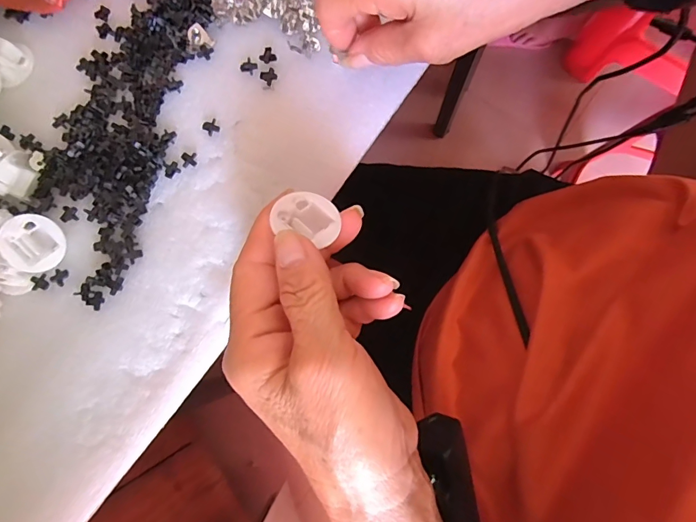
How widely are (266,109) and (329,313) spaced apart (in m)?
0.15

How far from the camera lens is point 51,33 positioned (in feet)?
0.90

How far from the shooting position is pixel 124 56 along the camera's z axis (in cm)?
26.4

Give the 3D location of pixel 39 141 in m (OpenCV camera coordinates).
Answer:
(-0.195, -0.075, 0.257)

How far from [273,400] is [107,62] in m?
0.24

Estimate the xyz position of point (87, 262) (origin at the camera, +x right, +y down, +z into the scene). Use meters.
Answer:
(-0.153, 0.001, 0.243)

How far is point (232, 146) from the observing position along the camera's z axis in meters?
0.26

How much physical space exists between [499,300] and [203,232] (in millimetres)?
194

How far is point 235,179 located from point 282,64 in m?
0.08

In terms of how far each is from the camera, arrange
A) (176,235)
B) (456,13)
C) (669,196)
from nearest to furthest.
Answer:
(456,13) < (176,235) < (669,196)

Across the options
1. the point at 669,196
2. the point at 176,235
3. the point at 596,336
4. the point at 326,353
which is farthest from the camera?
the point at 669,196

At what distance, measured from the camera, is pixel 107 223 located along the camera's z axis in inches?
9.69

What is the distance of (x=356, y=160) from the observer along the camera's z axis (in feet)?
0.83

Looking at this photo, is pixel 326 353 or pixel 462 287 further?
pixel 462 287

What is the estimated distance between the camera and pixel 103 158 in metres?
0.25

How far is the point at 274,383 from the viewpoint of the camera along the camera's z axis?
16.5 centimetres

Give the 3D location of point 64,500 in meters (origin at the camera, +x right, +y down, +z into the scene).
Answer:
(-0.153, 0.129, 0.227)

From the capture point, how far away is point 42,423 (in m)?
0.24

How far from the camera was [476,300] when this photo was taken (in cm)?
29.8

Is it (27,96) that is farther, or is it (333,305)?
(27,96)

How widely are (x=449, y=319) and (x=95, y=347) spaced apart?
0.23 metres

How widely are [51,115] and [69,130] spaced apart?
0.059 ft

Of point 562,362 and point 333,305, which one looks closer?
point 333,305
